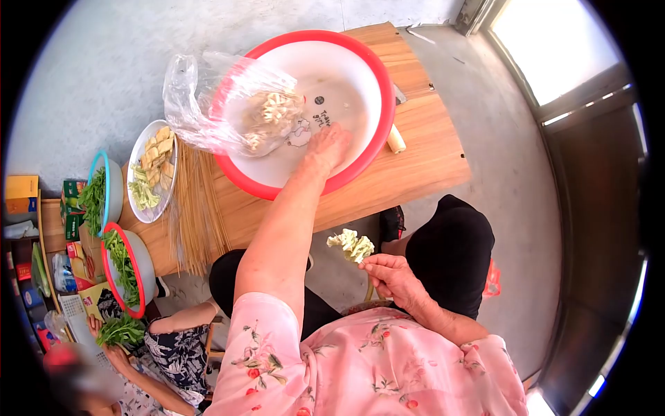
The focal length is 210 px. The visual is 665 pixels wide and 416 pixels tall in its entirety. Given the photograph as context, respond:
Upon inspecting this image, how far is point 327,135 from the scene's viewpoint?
0.362 meters

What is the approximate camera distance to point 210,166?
19.89 inches

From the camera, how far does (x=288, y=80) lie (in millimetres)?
372

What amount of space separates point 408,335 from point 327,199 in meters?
0.316

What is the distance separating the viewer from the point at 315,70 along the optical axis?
43.4cm

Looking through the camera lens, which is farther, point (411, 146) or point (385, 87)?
point (411, 146)

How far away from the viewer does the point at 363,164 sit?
0.336 m

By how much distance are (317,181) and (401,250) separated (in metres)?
0.338

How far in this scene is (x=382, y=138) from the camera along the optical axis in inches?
12.99

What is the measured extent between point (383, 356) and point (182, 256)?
0.603 meters

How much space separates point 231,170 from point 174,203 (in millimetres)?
315

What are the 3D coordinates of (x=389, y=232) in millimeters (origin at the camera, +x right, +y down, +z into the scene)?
(195, 83, 662)

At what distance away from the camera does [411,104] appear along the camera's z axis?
423mm

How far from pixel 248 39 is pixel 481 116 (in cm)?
95.5

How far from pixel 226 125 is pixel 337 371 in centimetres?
46.2

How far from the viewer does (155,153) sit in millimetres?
448

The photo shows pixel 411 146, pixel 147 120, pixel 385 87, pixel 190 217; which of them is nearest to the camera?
pixel 385 87

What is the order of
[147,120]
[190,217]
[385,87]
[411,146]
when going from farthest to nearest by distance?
[147,120], [190,217], [411,146], [385,87]

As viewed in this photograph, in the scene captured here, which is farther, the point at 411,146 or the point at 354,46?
the point at 411,146

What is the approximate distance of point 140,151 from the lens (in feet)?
1.881

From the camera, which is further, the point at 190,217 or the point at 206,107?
the point at 190,217

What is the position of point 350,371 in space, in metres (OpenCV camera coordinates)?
(0.027, 0.201, 0.203)

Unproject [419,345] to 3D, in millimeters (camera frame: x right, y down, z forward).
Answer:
(126, 192, 230)
